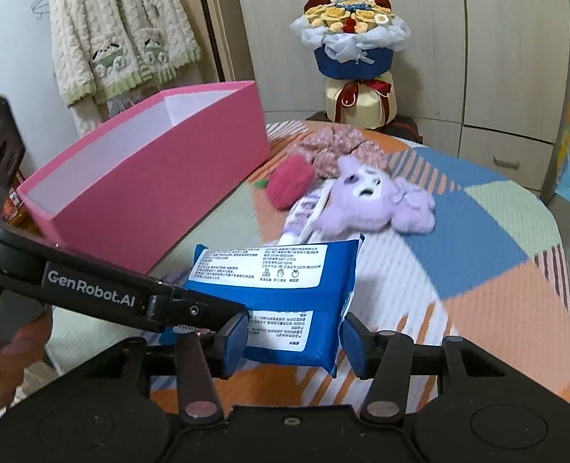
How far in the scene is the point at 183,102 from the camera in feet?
1.451

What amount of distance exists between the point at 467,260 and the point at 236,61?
120.9cm

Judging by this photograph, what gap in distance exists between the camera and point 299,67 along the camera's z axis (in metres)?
0.920

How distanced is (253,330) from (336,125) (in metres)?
0.463

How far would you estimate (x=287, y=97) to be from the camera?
3.326 feet

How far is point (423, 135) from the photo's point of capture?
0.905 metres

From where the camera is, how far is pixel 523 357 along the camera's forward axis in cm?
16.3

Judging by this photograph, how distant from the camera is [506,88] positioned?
2.204 feet

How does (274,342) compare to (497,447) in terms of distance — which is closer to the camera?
(497,447)

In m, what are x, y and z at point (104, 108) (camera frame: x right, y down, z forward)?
(-0.670, -0.466, 0.940)

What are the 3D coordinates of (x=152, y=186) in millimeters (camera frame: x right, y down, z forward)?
(-125, -43, 269)

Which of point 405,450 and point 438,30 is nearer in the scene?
point 405,450

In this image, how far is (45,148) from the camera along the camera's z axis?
116.9 centimetres

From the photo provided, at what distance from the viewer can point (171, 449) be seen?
42mm

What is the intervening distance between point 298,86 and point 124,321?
40.21 inches

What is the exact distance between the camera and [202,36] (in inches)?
41.54

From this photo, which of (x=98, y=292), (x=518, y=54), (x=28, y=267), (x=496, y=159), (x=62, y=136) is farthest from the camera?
(x=62, y=136)

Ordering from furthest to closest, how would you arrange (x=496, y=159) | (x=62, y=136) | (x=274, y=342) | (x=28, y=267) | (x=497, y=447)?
1. (x=62, y=136)
2. (x=496, y=159)
3. (x=274, y=342)
4. (x=28, y=267)
5. (x=497, y=447)

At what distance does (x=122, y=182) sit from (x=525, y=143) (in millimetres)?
1075

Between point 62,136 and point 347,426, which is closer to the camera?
point 347,426

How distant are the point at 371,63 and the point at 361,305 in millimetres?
618

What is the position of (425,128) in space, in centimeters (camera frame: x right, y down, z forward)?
(45.1, -34.1, 88.7)

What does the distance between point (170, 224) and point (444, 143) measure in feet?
3.010
